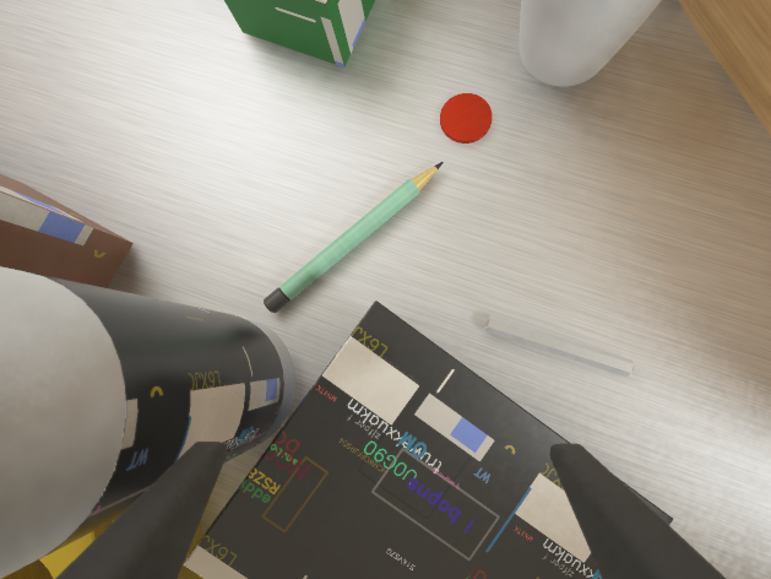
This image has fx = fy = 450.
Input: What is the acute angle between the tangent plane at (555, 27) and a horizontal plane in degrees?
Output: 84 deg
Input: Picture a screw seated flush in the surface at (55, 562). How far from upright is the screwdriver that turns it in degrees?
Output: 0 deg
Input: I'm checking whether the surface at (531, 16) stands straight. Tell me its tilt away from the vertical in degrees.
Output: 7 deg
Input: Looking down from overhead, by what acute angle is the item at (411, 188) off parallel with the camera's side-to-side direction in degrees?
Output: 40 deg
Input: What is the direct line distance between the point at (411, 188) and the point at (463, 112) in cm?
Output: 4.2cm
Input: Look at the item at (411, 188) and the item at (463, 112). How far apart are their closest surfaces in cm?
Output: 1.2cm
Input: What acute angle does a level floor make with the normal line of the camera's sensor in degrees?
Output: 80 deg
